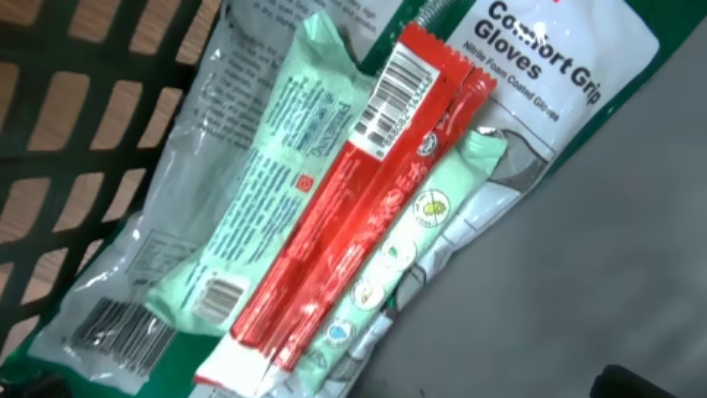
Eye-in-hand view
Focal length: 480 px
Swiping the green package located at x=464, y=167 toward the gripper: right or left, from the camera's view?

left

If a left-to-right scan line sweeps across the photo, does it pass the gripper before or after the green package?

before

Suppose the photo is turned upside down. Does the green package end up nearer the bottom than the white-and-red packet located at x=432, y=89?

no

